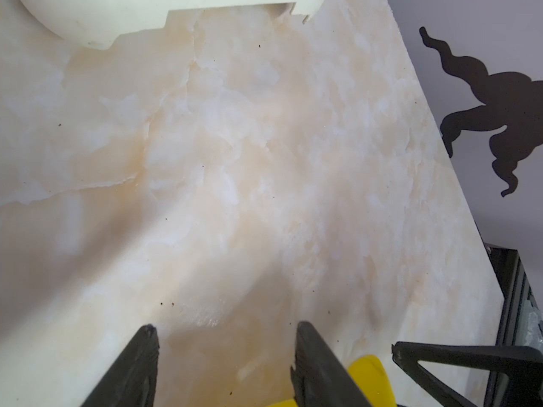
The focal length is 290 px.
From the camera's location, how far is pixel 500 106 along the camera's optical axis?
16.29 inches

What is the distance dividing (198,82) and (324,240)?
138mm

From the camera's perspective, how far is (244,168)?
17.6 centimetres

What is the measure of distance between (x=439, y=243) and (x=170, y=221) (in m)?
0.32

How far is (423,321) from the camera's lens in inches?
12.55

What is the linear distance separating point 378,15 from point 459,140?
0.25 m

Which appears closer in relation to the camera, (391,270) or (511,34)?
(391,270)

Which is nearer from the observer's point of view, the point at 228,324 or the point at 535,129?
the point at 228,324

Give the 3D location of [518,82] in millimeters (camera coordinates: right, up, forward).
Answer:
(292, 140, 389)

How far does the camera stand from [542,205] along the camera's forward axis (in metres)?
0.47

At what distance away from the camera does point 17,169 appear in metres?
0.10

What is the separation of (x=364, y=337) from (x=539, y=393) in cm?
9.8

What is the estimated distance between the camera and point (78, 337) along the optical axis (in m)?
0.11

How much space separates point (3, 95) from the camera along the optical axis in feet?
0.31

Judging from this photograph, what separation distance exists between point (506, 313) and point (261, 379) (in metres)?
0.45

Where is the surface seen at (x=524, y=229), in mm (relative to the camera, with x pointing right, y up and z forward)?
(373, -34, 505)

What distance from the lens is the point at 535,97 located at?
39.2cm

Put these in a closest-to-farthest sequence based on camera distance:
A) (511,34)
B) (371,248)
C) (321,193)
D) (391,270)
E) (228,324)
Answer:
1. (228,324)
2. (321,193)
3. (371,248)
4. (391,270)
5. (511,34)

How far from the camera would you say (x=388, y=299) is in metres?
0.28

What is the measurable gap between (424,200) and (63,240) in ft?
1.10

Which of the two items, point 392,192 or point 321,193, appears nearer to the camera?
point 321,193

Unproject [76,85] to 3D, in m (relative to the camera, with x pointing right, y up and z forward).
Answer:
(-0.088, 0.050, 0.113)

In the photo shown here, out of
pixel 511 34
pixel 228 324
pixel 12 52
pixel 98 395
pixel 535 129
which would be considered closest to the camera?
pixel 98 395
